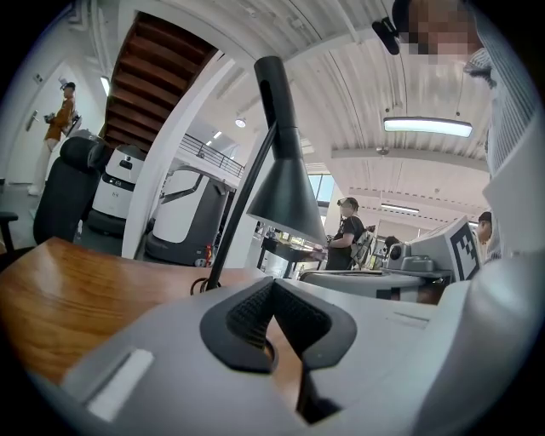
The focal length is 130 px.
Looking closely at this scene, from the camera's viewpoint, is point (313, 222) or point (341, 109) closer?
point (313, 222)

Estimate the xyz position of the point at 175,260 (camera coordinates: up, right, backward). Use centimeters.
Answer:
(-46.1, -101.3, -113.1)

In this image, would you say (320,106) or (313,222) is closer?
(313,222)

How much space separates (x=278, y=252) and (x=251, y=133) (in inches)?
268.27

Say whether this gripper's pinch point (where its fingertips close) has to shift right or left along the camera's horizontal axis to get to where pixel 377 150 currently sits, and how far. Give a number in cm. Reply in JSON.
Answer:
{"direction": "right", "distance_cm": 158.5}

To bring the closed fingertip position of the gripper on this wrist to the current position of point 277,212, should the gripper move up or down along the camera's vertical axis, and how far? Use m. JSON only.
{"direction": "up", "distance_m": 0.058}

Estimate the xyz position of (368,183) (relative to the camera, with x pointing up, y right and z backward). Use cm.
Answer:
(94.3, 274.7, -312.3)

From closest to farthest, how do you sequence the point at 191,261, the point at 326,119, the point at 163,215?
the point at 163,215 < the point at 191,261 < the point at 326,119

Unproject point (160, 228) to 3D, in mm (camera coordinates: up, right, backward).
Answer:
(-124, -1125, -1056)

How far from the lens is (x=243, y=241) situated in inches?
46.05

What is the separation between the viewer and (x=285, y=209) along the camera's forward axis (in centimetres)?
15.5

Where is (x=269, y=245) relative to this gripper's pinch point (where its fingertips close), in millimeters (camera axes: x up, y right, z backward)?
(-306, -41, -1440)

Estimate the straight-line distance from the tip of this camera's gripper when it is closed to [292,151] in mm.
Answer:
158

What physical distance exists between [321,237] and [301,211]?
4.9cm

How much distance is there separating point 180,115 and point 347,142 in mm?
2638

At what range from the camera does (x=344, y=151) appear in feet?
7.493

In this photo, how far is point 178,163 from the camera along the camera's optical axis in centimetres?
490.9

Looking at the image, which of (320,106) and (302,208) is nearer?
(302,208)

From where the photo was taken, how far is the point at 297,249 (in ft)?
4.372

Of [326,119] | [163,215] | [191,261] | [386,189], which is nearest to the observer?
[163,215]

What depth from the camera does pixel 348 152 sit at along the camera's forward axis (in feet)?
7.297

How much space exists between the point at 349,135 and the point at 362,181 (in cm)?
178.1

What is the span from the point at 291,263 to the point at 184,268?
1.055 m

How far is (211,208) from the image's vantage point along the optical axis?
4.423 feet

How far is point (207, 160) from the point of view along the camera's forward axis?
5.902 m

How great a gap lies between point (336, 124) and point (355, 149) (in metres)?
0.702

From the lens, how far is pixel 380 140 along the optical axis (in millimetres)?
1649
